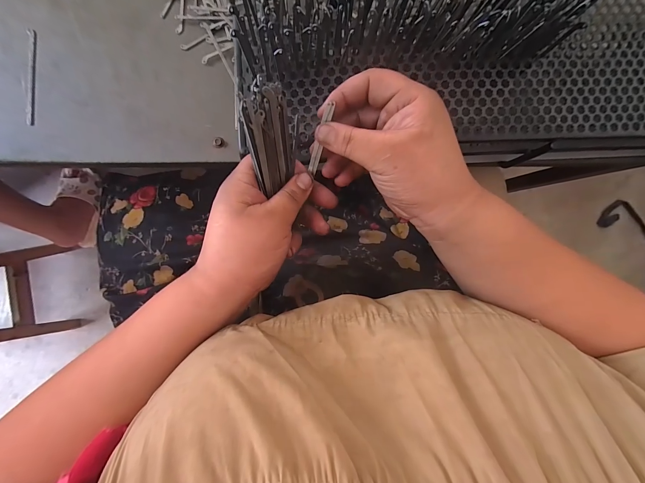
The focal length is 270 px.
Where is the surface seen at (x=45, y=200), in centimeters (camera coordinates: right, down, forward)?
(-79.1, -11.9, 77.7)

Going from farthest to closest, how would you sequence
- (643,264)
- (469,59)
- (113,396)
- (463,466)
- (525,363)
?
(643,264), (469,59), (113,396), (525,363), (463,466)

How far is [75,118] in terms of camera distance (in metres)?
0.324

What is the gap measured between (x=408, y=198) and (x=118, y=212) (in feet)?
1.365

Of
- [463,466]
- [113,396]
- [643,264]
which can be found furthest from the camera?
[643,264]

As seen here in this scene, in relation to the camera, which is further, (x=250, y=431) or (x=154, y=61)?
(x=154, y=61)

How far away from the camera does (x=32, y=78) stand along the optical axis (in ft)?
1.055

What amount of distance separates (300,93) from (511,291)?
0.828 ft

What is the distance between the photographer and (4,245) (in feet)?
2.521

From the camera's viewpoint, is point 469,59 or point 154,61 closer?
point 469,59

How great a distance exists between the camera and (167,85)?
0.337 meters

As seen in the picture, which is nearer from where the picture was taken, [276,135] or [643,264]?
[276,135]

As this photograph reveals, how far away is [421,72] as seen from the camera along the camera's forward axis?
258 mm

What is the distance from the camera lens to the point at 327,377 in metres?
0.185

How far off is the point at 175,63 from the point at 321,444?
419mm

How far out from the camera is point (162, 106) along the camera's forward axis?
33.7 cm

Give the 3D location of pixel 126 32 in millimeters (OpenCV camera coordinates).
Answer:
(-237, -253, 328)

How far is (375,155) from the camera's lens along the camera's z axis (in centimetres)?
18.4

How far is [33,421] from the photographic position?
185 mm

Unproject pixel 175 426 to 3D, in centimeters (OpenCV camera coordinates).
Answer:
(-7.5, 9.4, 13.9)

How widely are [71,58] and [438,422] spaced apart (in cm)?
51.4

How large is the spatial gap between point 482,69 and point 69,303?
1097 millimetres

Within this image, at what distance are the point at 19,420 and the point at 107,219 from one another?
297mm
